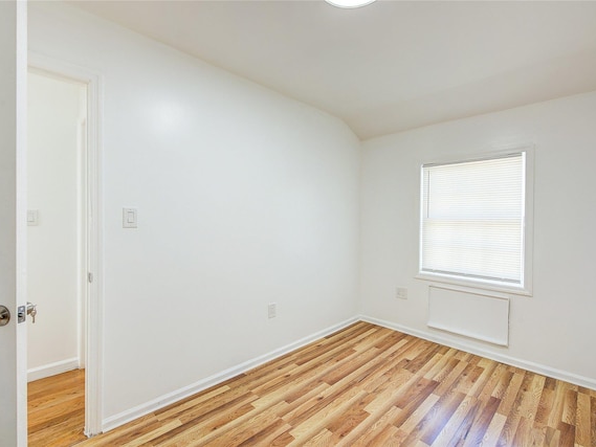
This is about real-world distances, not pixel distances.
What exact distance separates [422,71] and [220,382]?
2930mm

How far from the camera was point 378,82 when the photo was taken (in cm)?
246

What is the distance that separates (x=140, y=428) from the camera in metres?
1.76

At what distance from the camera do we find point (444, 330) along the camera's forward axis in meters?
2.97

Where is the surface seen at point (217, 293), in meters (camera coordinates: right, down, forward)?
(-0.64, 0.56, 2.28)

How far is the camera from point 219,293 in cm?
229

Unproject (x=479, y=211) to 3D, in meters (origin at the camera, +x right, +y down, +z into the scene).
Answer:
(1.81, -0.12, 2.85)

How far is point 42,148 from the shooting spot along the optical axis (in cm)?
230

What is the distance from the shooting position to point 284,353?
2.76m

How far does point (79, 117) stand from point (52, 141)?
29cm

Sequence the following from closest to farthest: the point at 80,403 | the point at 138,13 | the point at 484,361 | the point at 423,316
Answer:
1. the point at 138,13
2. the point at 80,403
3. the point at 484,361
4. the point at 423,316

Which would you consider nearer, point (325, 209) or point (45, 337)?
point (45, 337)

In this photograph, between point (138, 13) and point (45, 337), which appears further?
point (45, 337)

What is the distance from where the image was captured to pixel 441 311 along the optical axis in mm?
3005

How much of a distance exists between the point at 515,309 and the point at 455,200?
1.15 metres

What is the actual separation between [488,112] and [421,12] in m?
1.55

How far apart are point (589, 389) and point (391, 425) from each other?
5.57 ft

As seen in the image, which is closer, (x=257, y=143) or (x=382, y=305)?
(x=257, y=143)

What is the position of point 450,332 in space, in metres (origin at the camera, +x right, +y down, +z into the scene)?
(1.57, 1.12, 2.93)

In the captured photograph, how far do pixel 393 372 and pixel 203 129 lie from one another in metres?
2.53

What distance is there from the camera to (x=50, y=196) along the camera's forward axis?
235cm

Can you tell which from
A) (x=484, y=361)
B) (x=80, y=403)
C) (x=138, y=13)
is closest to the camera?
(x=138, y=13)

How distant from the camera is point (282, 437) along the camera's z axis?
171 cm
